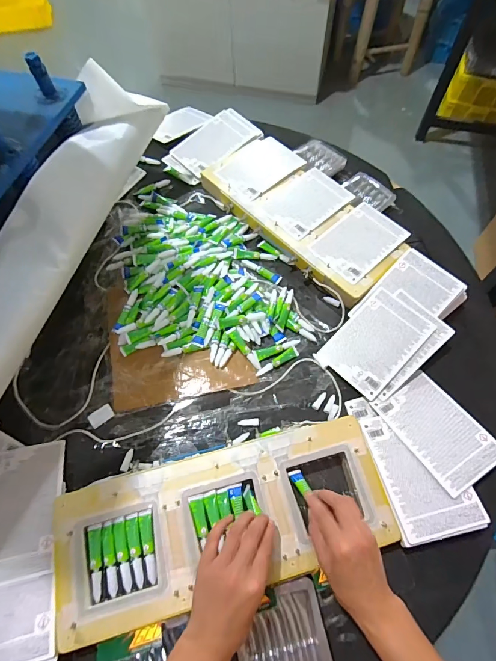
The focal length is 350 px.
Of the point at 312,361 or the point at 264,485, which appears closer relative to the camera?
the point at 264,485

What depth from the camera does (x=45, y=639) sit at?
1.284 feet

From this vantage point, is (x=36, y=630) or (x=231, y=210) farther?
(x=231, y=210)

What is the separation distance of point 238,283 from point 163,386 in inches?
8.75

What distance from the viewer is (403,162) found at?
2.008m

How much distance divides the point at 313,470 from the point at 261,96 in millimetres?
2499

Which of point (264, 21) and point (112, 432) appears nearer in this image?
point (112, 432)

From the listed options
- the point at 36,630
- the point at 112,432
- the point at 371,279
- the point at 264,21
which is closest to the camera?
the point at 36,630

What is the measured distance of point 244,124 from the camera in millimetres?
807

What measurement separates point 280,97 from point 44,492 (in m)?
2.559

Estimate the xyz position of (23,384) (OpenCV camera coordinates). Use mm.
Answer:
(-362, 88, 572)

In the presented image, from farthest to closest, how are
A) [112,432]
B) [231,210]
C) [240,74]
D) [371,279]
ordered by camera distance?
1. [240,74]
2. [231,210]
3. [371,279]
4. [112,432]

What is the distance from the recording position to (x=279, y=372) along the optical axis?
574 mm

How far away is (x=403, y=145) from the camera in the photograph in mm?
2047

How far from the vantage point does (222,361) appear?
576mm

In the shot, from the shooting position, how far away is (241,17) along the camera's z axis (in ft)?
6.408

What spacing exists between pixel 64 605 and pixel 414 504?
0.450 m

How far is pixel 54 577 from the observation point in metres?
0.421

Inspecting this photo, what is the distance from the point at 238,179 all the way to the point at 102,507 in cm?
63.1

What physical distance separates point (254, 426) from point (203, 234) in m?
0.375

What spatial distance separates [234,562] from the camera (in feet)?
1.166

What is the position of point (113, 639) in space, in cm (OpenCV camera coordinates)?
(-15.3, 35.2, 39.1)

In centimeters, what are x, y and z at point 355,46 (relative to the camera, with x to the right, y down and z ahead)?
(67.5, -177.2, 219.9)
